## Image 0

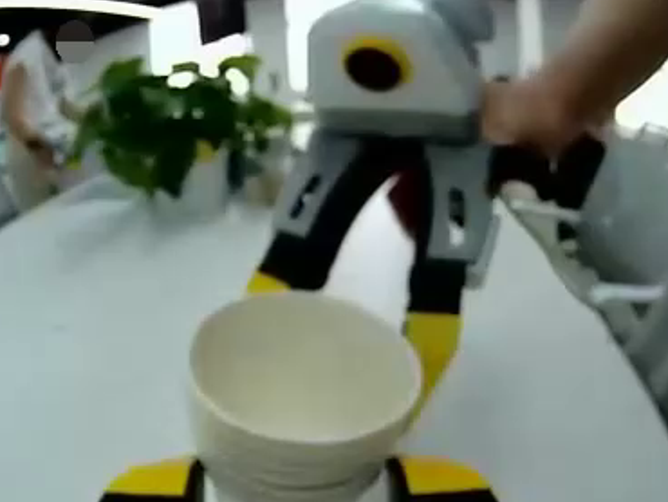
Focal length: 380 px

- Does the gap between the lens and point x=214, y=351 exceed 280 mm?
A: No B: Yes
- A: No
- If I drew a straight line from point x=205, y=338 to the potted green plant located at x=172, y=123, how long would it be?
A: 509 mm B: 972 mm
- A: 509 mm
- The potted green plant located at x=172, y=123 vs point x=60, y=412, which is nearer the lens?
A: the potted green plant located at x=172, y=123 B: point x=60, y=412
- B: point x=60, y=412
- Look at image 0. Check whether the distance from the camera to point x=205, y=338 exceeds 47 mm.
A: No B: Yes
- B: Yes
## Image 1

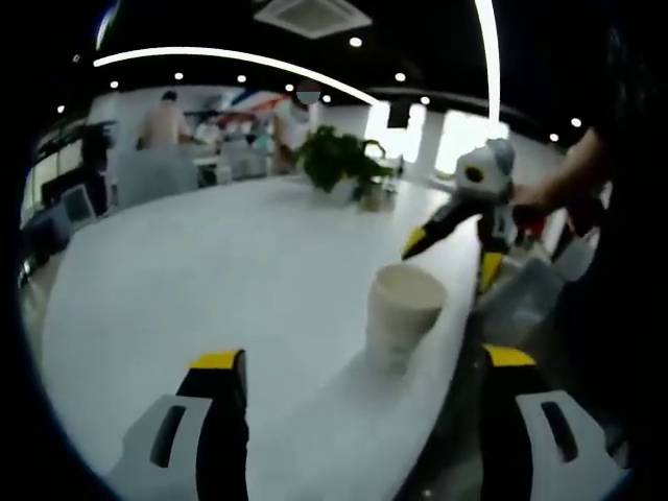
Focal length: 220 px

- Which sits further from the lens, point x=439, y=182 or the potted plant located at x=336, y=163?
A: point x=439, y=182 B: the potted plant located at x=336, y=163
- A: point x=439, y=182
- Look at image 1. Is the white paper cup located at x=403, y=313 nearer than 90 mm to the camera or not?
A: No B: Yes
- A: No
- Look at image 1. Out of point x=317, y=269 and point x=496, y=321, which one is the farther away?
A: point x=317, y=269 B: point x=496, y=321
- A: point x=317, y=269
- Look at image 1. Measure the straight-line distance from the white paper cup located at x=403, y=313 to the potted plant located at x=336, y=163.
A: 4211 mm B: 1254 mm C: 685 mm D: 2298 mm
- C: 685 mm
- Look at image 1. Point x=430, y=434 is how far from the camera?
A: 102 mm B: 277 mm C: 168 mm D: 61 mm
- C: 168 mm
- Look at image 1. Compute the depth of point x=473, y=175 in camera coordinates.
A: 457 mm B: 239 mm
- B: 239 mm
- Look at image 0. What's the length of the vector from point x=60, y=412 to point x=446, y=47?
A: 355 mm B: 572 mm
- A: 355 mm
